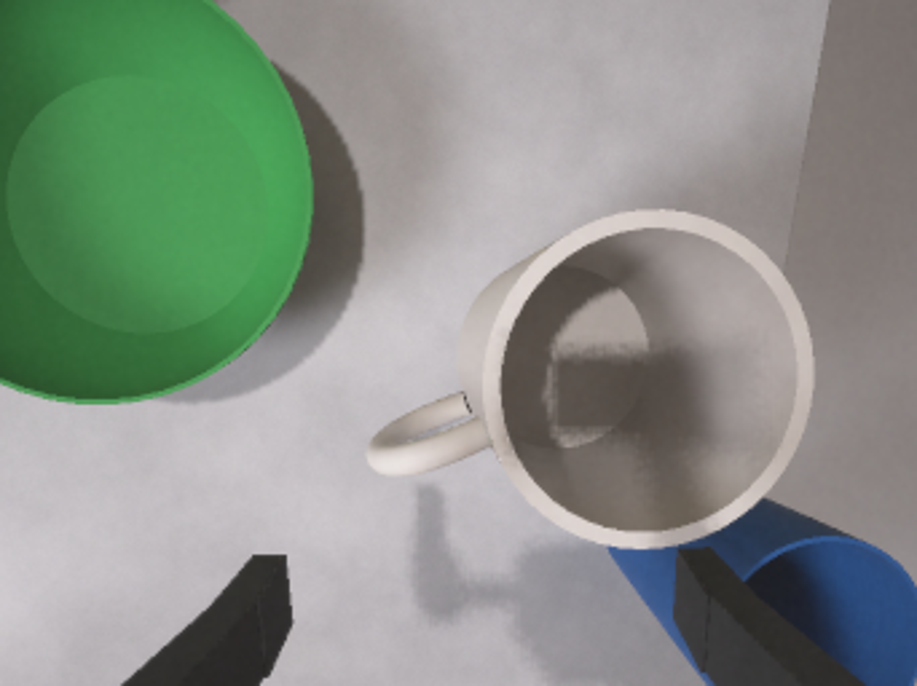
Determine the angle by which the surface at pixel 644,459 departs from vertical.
1°
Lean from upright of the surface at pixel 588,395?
90°
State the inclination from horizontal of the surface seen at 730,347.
89°
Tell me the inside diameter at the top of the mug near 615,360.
8 cm
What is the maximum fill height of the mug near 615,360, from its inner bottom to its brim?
11 cm
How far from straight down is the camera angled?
6°
